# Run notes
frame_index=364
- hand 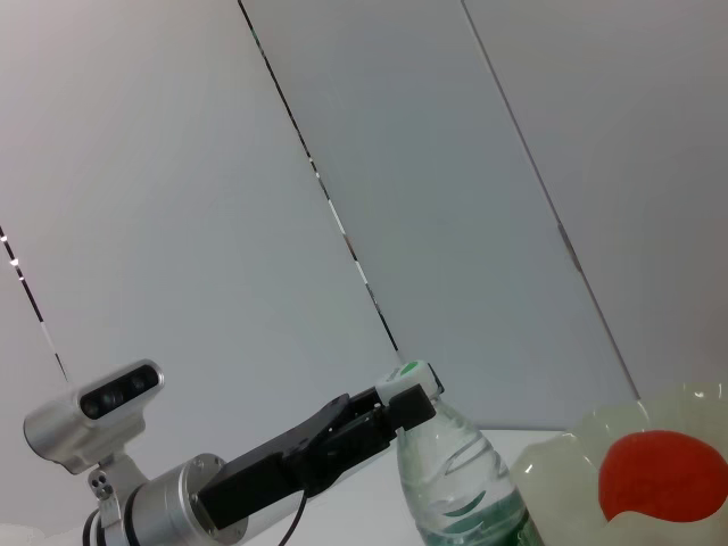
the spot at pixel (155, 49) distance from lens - 35.6 inches.
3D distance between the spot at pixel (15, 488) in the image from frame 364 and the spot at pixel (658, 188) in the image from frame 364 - 28.0 inches.
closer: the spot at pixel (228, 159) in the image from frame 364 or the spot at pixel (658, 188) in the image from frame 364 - The spot at pixel (658, 188) in the image from frame 364.
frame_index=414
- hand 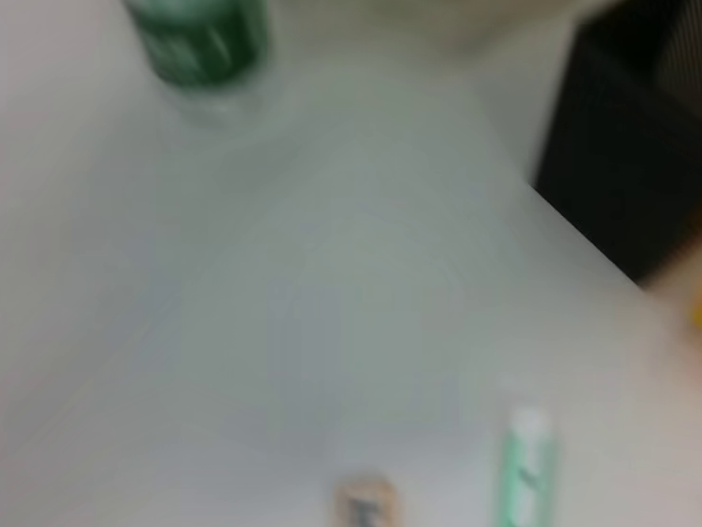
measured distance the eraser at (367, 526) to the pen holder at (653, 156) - 6.7 inches.
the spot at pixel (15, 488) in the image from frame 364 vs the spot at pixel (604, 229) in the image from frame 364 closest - The spot at pixel (604, 229) in the image from frame 364.
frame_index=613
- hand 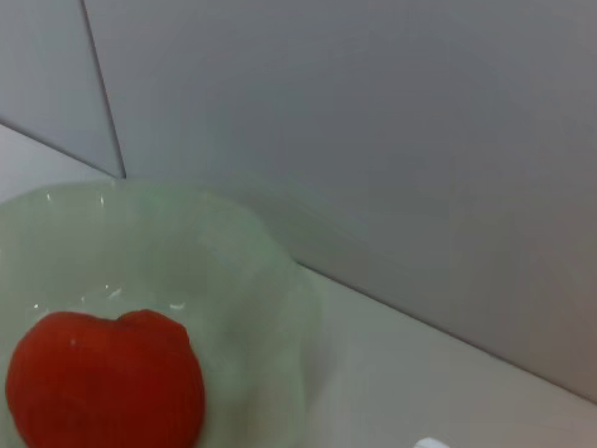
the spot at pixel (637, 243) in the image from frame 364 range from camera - 22.4 inches.
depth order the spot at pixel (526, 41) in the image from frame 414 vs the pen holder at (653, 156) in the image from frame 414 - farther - The spot at pixel (526, 41) in the image from frame 414.
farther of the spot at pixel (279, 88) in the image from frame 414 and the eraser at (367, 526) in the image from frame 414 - The spot at pixel (279, 88) in the image from frame 414.
